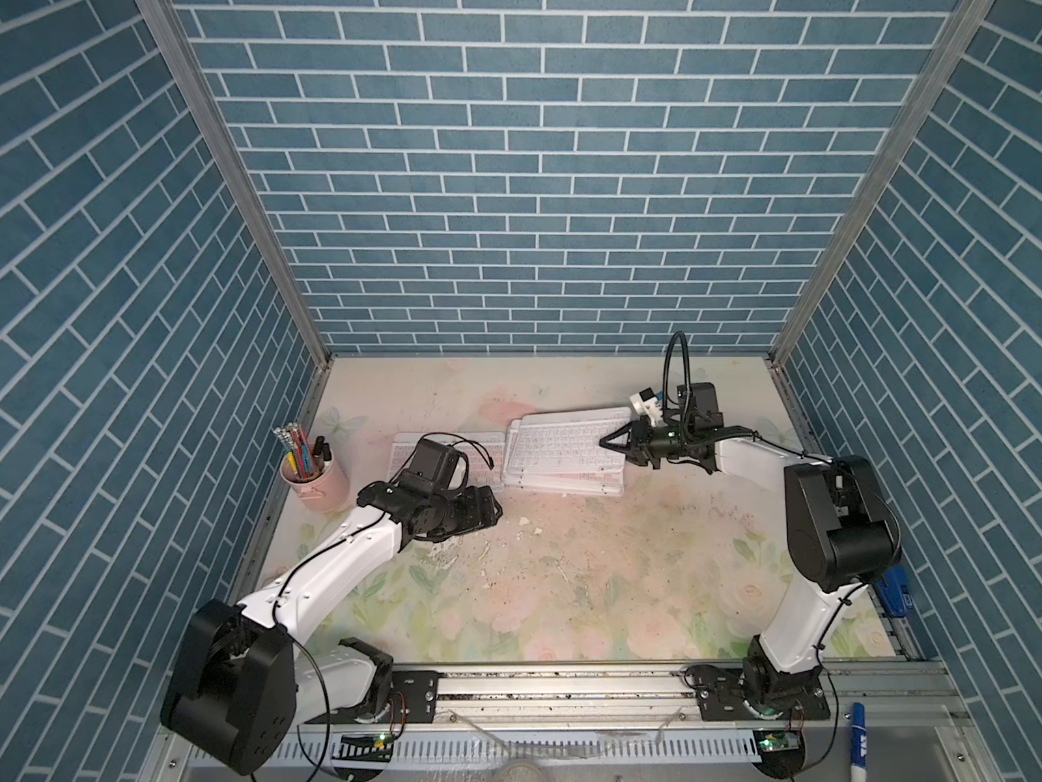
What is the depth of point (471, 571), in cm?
88.5
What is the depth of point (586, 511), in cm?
96.4
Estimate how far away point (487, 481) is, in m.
1.00
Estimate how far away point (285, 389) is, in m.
1.11
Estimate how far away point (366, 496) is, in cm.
59.8
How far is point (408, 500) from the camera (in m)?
0.60
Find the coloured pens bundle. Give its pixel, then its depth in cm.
(307, 463), 88.9 cm
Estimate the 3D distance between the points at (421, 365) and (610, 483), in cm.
57.0
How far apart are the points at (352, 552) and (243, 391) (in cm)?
59.0
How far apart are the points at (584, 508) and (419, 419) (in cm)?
43.1
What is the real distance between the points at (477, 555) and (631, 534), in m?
0.30
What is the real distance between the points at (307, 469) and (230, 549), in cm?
21.2
